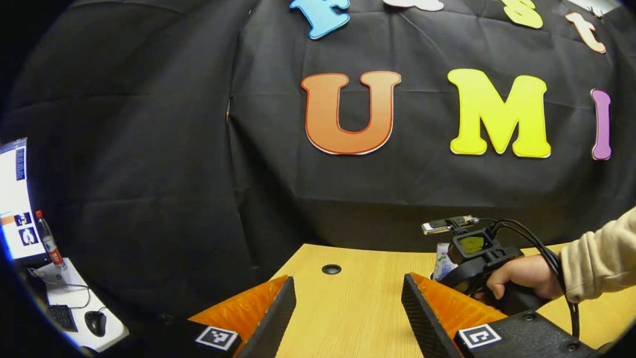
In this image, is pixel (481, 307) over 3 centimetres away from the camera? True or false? true
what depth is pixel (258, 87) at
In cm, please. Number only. 71.5
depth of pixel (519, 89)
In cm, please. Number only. 45.6
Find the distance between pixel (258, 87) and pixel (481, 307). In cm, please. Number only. 81.3
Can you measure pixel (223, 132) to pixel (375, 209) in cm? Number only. 55.4
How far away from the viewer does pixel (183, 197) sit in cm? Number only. 61.3
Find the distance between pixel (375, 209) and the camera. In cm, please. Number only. 64.1
